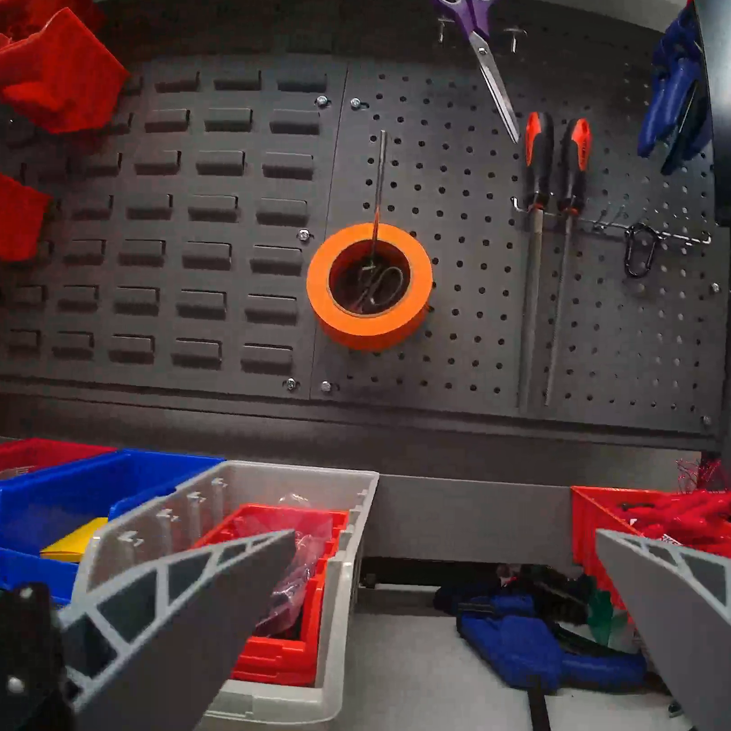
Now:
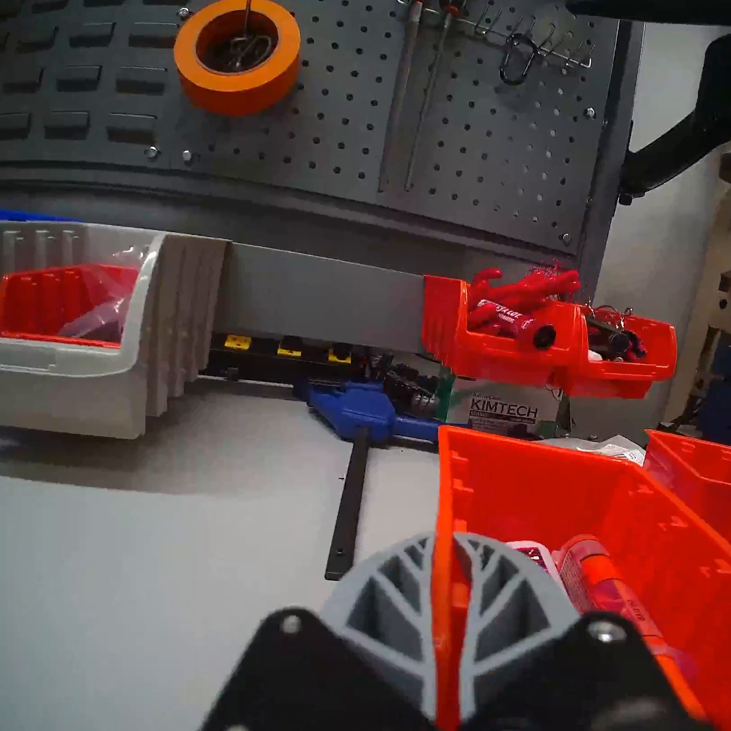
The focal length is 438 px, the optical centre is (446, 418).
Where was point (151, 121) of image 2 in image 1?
[287, 353]
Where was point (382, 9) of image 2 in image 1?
[501, 218]
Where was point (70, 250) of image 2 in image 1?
[220, 500]
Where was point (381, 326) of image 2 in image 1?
[529, 542]
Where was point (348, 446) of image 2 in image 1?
[521, 699]
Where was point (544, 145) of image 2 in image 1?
[673, 331]
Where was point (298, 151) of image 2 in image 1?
[434, 373]
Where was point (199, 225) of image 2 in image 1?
[342, 452]
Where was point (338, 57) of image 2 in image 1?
[464, 275]
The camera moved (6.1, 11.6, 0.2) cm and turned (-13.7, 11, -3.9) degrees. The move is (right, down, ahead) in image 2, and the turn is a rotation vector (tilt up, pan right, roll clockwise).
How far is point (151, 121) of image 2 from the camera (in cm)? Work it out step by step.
Same point in image 1: (287, 353)
Lens distortion: too large to triangulate
Depth ≈ 36.9 cm
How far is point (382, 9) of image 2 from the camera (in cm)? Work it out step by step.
Same point in image 1: (501, 218)
Lens distortion: too large to triangulate
Depth ≈ 39.1 cm
